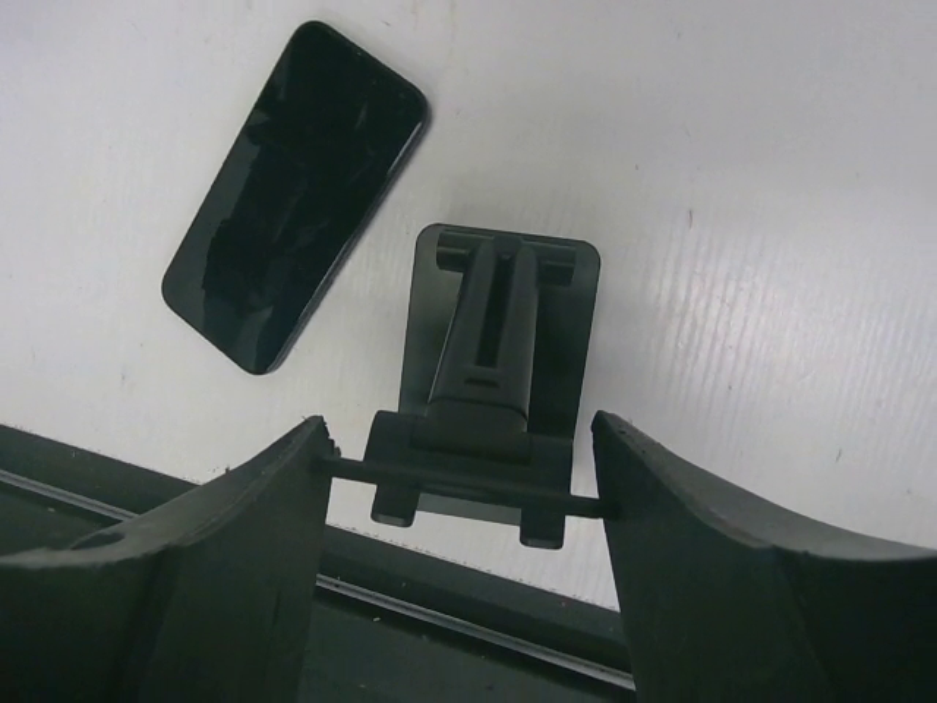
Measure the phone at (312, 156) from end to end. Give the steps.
True span ~ 14.5 cm
Endpoints: (203, 335), (373, 58)
Span in the image = sqrt((373 - 203)**2 + (335 - 58)**2) = 325 px
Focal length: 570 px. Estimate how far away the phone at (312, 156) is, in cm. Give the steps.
Distance = focal length * true span / span in the image = 570 * 14.5 / 325 = 25.4 cm
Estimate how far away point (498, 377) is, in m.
0.145
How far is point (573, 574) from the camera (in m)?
0.247
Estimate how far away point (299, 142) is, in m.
0.246
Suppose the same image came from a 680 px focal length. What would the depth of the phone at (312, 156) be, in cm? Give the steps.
Distance = focal length * true span / span in the image = 680 * 14.5 / 325 = 30.3 cm
